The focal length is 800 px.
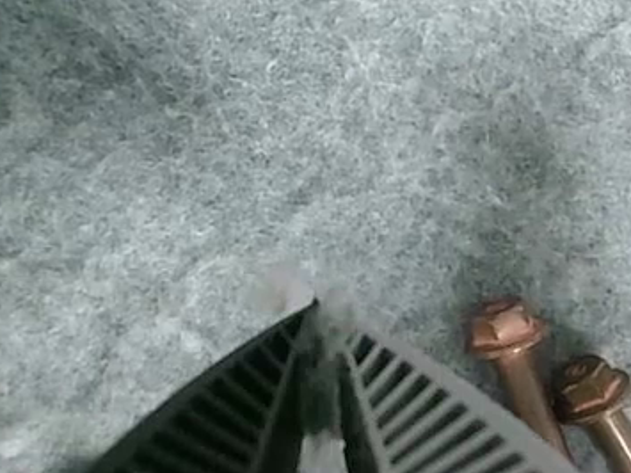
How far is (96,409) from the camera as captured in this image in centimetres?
18.3

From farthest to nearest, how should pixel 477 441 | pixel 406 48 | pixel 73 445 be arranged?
1. pixel 406 48
2. pixel 73 445
3. pixel 477 441

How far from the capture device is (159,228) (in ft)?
0.617

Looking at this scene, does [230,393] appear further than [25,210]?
No

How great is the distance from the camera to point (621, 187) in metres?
0.210

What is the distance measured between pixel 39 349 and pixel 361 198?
81mm

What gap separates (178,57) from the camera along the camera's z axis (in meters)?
0.192

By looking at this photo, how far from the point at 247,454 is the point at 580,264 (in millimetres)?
136

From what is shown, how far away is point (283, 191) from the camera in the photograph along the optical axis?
0.194 metres

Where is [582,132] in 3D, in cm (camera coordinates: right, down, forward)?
(7.1, -2.8, 20.9)

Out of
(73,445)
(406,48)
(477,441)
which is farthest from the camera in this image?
(406,48)

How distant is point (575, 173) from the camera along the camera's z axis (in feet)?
0.682

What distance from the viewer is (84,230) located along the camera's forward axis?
18.5cm

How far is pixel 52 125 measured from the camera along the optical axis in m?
0.186

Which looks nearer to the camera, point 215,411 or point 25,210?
point 215,411

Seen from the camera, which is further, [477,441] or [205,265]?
[205,265]

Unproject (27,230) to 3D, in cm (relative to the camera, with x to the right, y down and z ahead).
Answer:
(-6.4, -0.1, 18.3)

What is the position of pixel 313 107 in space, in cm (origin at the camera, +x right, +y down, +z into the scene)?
(0.0, -3.2, 19.7)

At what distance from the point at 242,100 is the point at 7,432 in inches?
3.55

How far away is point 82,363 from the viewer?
0.600ft

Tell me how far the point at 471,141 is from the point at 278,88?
5.1 cm

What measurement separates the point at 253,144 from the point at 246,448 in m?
0.108

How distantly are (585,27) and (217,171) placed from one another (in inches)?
4.21
